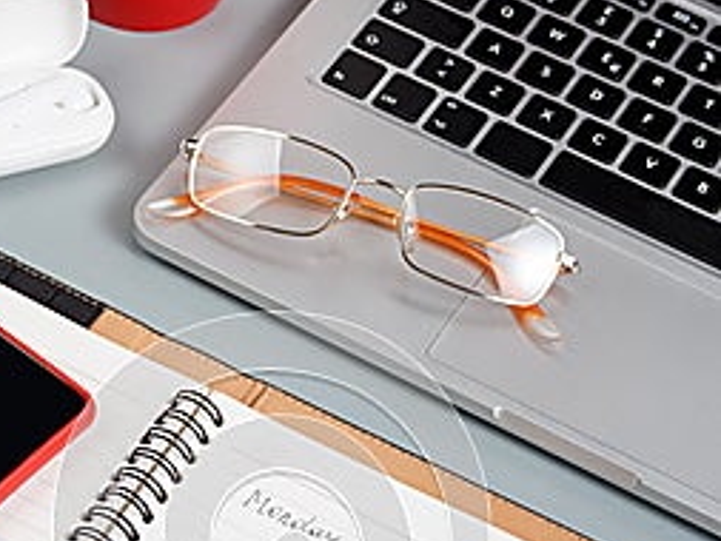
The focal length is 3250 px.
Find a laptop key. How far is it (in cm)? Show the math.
Pixel: (426, 18)
Opposite edges: (386, 4), (468, 35)
Size in pixels = √((468 − 386)² + (35 − 4)²) = 88 px
Physical size ≈ 2.8 cm
Distance from the camera = focal length × physical size / size in pixels = 3250 × 2.8 / 88 = 103.4 cm
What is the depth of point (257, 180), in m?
0.998
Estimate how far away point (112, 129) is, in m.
1.018
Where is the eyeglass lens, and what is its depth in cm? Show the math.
Pixel: (269, 180)
Opposite edges: (192, 166), (343, 195)
Size in pixels = √((343 − 192)² + (195 − 166)²) = 154 px
Physical size ≈ 4.7 cm
Distance from the camera = focal length × physical size / size in pixels = 3250 × 4.7 / 154 = 99.2 cm
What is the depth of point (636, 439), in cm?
96.4
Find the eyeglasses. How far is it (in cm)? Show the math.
Pixel: (332, 195)
Opposite edges: (183, 155), (577, 269)
Size in pixels = √((577 − 183)² + (269 − 155)²) = 410 px
Physical size ≈ 12.5 cm
Distance from the camera = focal length × physical size / size in pixels = 3250 × 12.5 / 410 = 99.1 cm
